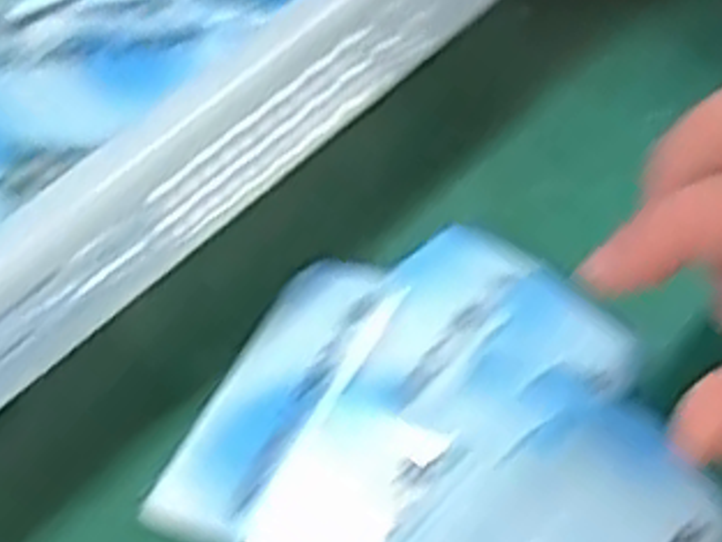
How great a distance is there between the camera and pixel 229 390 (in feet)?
1.16

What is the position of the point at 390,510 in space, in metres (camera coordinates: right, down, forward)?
(0.007, 0.056, 0.308)

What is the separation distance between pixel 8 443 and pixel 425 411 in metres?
0.11

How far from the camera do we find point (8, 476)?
0.34 m

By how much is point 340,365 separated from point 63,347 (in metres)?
0.07

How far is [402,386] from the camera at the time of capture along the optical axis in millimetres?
331

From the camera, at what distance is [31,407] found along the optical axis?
346 mm

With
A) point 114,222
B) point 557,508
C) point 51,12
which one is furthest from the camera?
point 51,12

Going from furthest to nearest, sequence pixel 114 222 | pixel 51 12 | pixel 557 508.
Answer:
pixel 51 12, pixel 114 222, pixel 557 508

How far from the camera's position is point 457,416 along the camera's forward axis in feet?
1.04

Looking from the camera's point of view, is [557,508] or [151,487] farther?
[151,487]

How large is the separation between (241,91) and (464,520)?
12.1 cm

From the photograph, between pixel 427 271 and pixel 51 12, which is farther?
pixel 51 12

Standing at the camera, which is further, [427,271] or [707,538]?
[427,271]

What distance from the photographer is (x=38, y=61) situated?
416 mm

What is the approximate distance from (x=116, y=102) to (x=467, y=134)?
4.14 inches

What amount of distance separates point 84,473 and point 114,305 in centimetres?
4.4

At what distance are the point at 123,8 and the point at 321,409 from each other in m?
0.16

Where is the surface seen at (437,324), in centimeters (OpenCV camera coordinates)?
(2.0, 1.4, 34.3)

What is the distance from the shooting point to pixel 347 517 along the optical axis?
31.0 centimetres

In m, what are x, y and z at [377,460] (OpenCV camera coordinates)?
(0.004, 0.045, 0.316)

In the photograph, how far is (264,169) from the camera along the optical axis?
36.3cm

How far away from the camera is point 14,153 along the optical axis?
40.1cm
